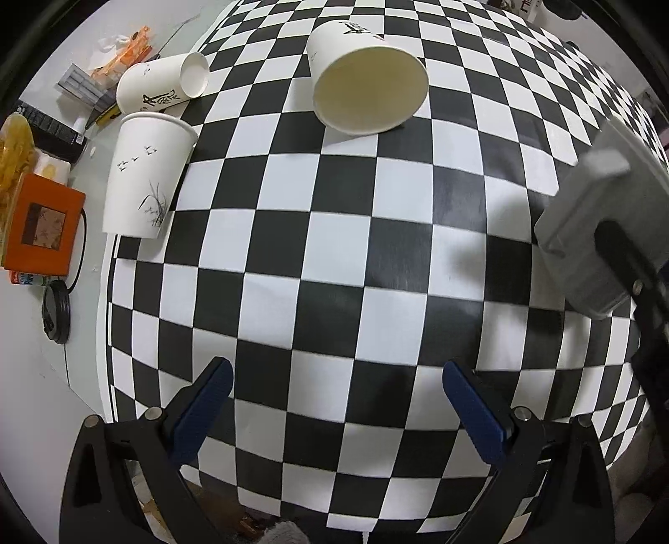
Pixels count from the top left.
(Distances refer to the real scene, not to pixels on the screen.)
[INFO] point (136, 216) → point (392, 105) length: 19.2 cm
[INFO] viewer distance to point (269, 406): 15.8 cm
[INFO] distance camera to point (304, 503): 14.8 cm
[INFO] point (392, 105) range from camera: 14.0 cm
